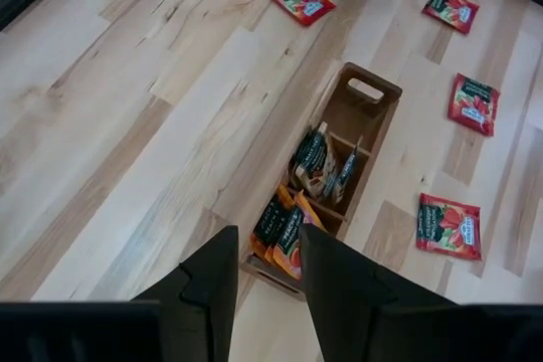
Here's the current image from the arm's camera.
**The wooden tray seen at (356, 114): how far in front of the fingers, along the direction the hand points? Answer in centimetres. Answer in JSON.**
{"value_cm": 30.4}

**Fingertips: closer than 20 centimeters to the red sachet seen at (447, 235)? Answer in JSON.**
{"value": false}

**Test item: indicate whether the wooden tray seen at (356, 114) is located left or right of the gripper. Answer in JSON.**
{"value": "right"}

